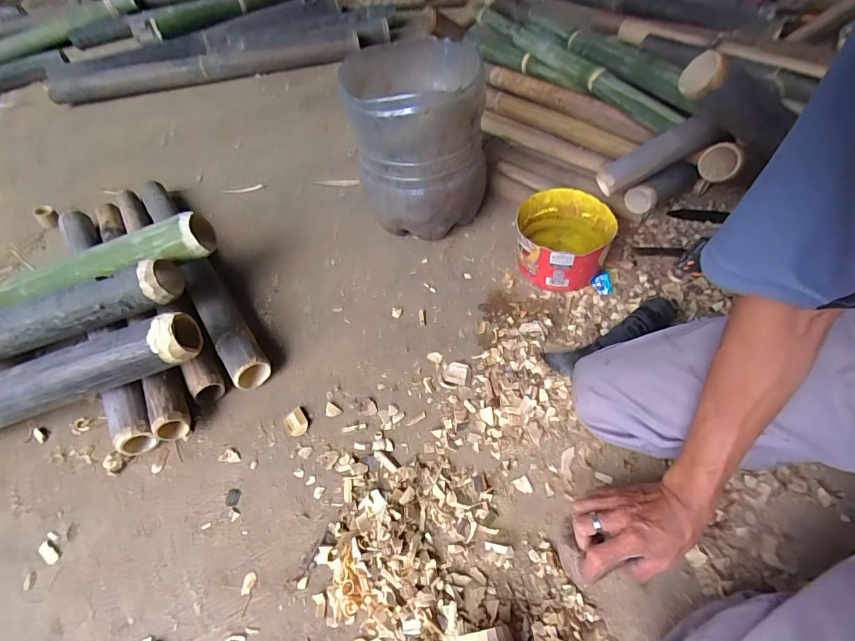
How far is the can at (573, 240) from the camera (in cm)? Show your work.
Edges: (565, 187), (565, 292)
Real size ~ 18.3 cm
Apparent size = 292 - 187 = 105 px
Focal length ~ 410 px
Depth = focal length * real size / apparent size = 410 * 18.3 / 105 = 71.5 cm
